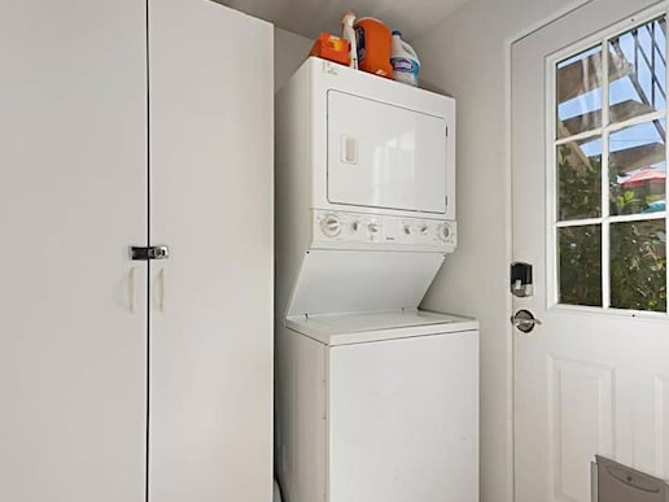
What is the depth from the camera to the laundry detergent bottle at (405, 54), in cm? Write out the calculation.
Edges: (399, 31), (399, 81)
Actual size across the view ≈ 22.8 cm
Size in pixels = 81 − 31 = 50 px
Focal length ≈ 430 px
Depth = focal length × actual size ÷ size in pixels = 430 × 22.8 ÷ 50 = 196.1 cm
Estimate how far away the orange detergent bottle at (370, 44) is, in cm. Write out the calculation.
Edges: (372, 17), (373, 74)
Actual size across the view ≈ 24.7 cm
Size in pixels = √((373 − 372)² + (74 − 17)²) = 57 px
Depth = focal length × actual size ÷ size in pixels = 430 × 24.7 ÷ 57 = 186.3 cm
